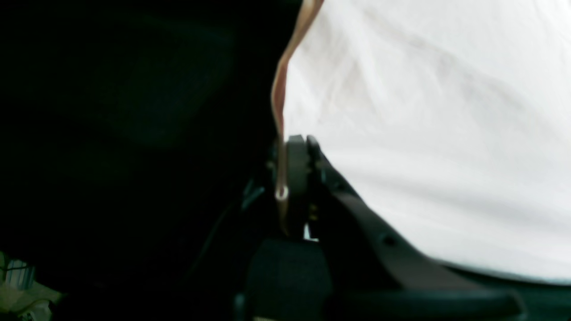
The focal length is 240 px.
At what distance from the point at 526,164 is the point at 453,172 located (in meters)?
0.053

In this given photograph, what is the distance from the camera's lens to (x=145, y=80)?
0.138 metres

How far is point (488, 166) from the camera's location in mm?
170

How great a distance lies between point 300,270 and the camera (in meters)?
0.130

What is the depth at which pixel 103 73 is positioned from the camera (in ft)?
0.443

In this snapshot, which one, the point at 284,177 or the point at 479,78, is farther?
the point at 479,78

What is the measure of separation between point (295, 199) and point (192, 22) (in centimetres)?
12.8

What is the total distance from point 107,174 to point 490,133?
0.805 ft

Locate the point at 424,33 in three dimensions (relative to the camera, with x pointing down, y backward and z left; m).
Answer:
(-0.094, -0.174, -0.097)

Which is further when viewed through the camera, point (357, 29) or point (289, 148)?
point (357, 29)

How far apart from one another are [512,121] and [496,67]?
4.1cm

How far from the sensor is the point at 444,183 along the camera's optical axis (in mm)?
165

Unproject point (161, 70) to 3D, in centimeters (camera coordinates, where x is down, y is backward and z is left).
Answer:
(-5.4, -14.0, 7.5)

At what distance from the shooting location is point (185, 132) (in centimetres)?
13.6

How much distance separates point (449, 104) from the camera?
0.172 m

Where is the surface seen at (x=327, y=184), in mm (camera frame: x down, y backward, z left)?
(8, -87, -13)

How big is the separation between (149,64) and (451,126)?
0.660 ft

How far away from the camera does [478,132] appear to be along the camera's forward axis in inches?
6.78

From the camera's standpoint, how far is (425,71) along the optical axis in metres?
0.172

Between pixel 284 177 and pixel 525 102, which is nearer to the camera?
pixel 284 177

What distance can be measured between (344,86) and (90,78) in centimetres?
14.7
